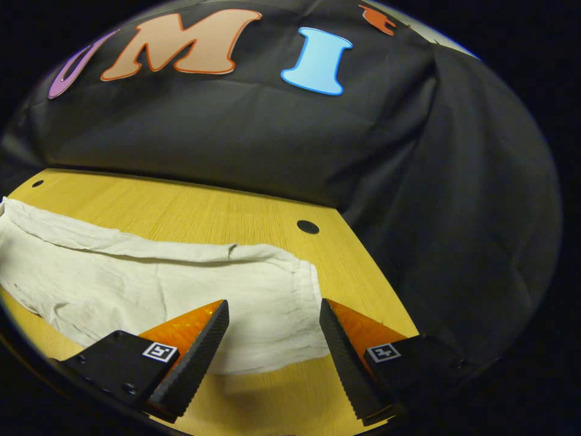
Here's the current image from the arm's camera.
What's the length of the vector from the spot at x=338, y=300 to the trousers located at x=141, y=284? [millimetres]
286 mm
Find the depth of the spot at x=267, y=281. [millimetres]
260 mm
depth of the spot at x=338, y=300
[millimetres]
275 mm
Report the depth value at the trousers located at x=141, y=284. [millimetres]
176 mm
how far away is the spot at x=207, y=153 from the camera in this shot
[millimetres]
444 mm
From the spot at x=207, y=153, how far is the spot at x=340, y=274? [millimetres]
448 mm
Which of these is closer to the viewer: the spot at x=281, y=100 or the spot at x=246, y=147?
The spot at x=281, y=100
